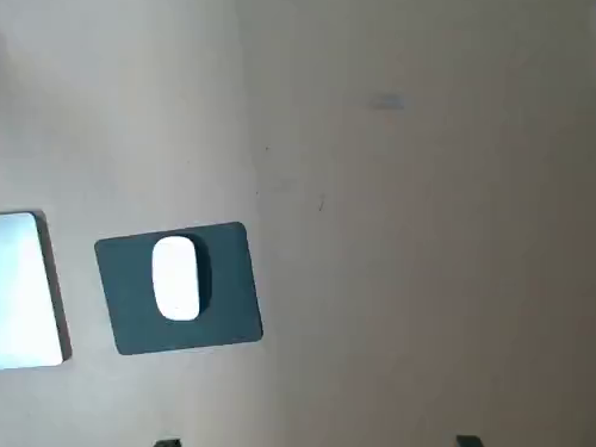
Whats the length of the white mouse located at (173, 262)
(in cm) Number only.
11
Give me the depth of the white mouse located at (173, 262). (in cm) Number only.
60
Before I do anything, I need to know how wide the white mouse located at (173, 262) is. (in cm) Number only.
6
